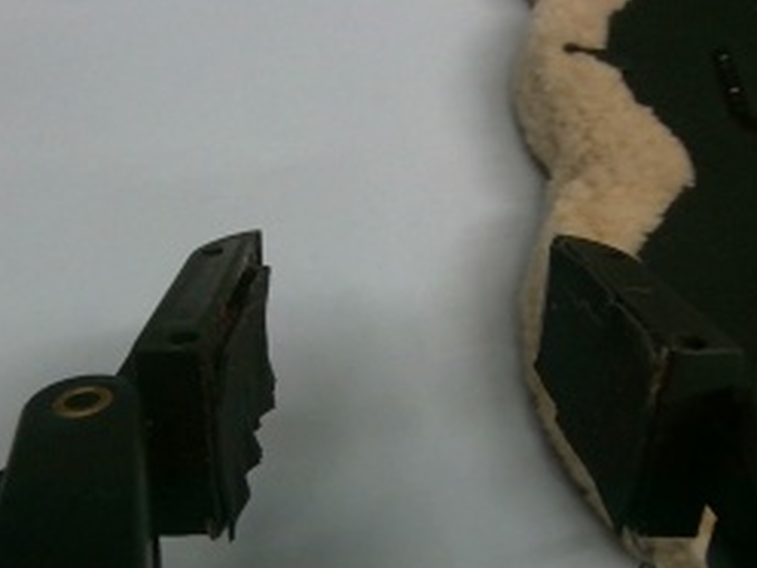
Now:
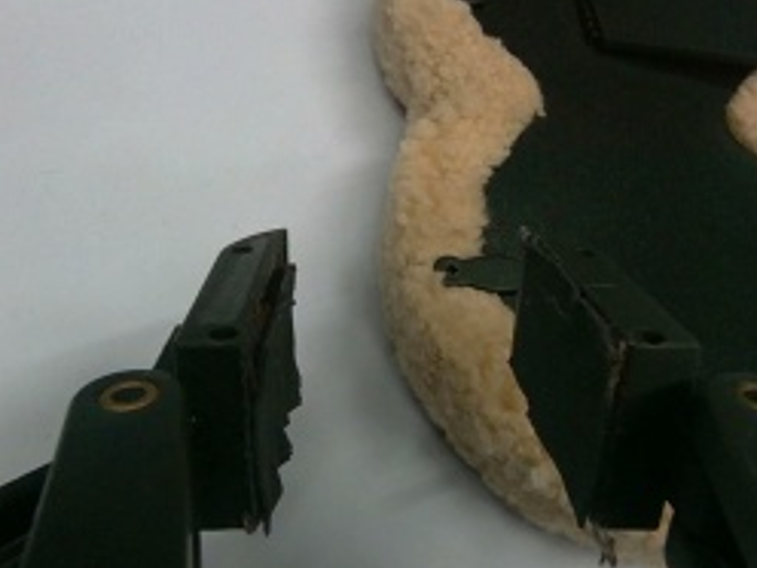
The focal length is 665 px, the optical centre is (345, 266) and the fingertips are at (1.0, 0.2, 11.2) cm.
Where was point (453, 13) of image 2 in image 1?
[605, 79]
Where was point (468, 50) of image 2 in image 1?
[621, 116]
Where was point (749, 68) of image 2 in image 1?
out of view
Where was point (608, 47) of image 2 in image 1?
[755, 123]
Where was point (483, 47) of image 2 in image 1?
[635, 114]
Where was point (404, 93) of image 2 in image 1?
[548, 151]
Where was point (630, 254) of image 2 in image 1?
out of view
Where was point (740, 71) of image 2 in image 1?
out of view
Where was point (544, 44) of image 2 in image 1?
[691, 115]
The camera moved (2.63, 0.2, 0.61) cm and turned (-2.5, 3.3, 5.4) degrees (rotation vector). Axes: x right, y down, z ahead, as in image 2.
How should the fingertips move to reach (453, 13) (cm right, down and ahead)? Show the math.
In image 1: (605, 79)
Lens distortion: small
With the camera's turn undone = (605, 79) rotated by (2.5, -3.3, -5.4) degrees = (545, 30)
Parallax in x = 545 - 453 = 92 px
Pixels from centre = 545 - 345 = 200 px
Depth = (focal length * move right - pixels from centre * move ahead) / parallax = (665 * 2.63 - 200 * 0.61) / 92 = (1748.95 - 122) / 92 = 1626.95 / 92 = 17.7 cm
Right of the camera = (x - centre x) * depth / focal length = (453 - 345) * 17.7 / 665 = 2.9 cm
Down from the camera = (y - centre y) * depth / focal length = (13 - 266) * 17.7 / 665 = -6.7 cm
Offset = (right, down, depth) - fingertips = (2.9, -6.7, 17.7) - (1.0, 0.2, 11.2) = (1.9, -6.9, 6.5) cm
Between the fingers? no
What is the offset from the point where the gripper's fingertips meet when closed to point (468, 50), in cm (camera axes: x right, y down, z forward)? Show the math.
In image 1: (621, 116)
Lens distortion: small
With the camera's turn undone = (621, 116) rotated by (2.5, -3.3, -5.4) degrees = (564, 65)
Parallax in x = 564 - 468 = 96 px
Pixels from centre = 564 - 345 = 219 px
Depth = (focal length * move right - pixels from centre * move ahead) / parallax = (665 * 2.63 - 219 * 0.61) / 96 = (1748.95 - 133.59) / 96 = 1615.36 / 96 = 16.8 cm
Right of the camera = (x - centre x) * depth / focal length = (468 - 345) * 16.8 / 665 = 3.1 cm
Down from the camera = (y - centre y) * depth / focal length = (50 - 266) * 16.8 / 665 = -5.5 cm
Offset = (right, down, depth) - fingertips = (3.1, -5.5, 16.8) - (1.0, 0.2, 11.2) = (2.1, -5.7, 5.6) cm
Between the fingers? no
